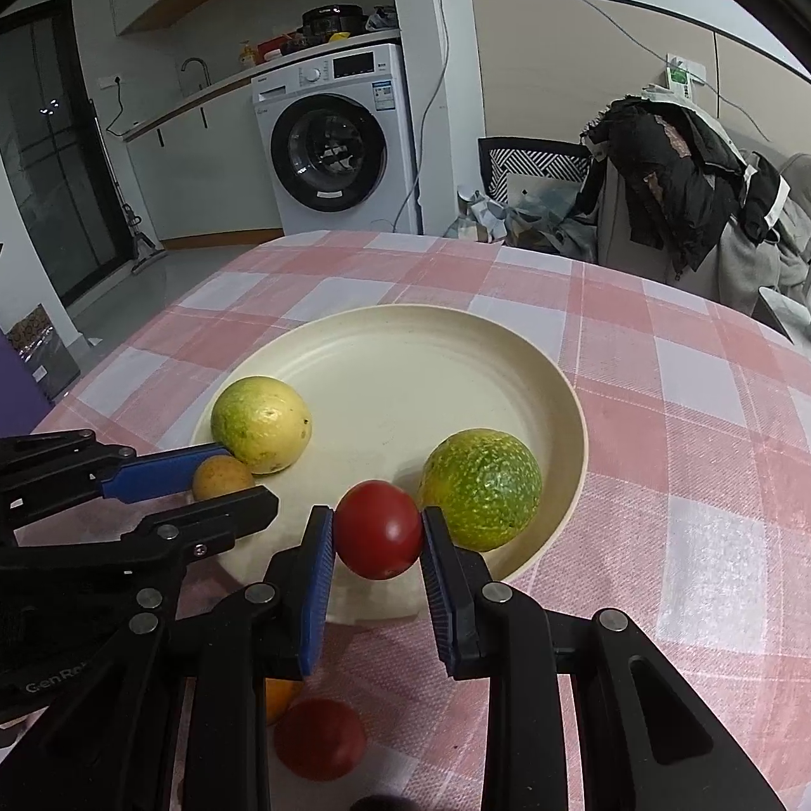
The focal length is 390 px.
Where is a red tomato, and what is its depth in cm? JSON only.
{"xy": [376, 523], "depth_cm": 10.6}
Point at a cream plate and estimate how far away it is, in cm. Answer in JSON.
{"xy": [390, 380], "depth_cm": 23.1}
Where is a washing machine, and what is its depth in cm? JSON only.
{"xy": [333, 116], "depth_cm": 107.7}
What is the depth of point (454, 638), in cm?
6.8
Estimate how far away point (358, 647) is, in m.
0.14
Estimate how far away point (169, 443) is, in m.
0.23
